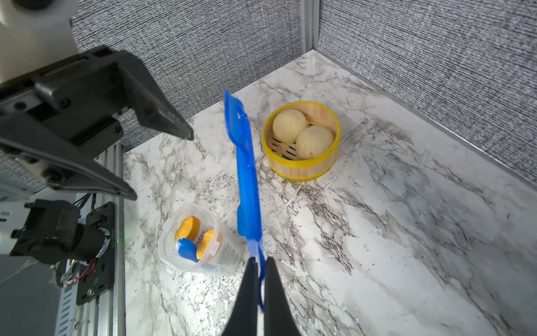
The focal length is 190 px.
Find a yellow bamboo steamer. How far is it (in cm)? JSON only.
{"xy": [302, 169], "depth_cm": 36.4}
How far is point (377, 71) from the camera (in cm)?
50.9
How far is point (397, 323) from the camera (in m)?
0.261
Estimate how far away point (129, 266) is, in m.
0.394
